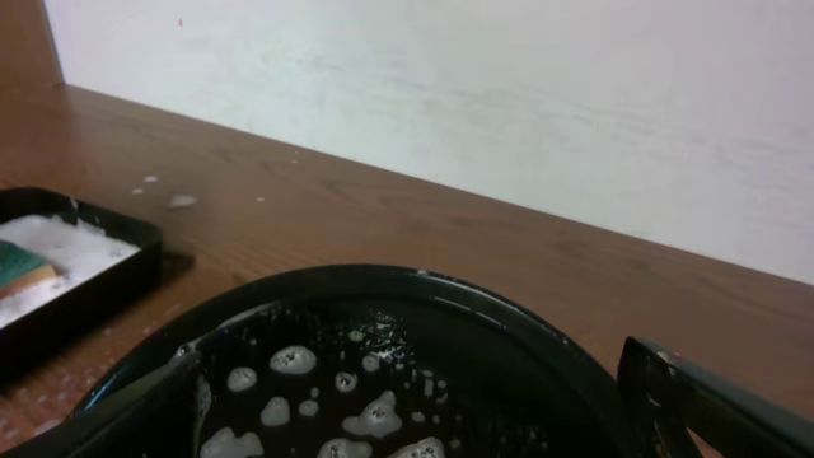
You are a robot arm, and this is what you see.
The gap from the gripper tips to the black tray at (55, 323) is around twelve inches.
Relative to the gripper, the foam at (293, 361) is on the left.
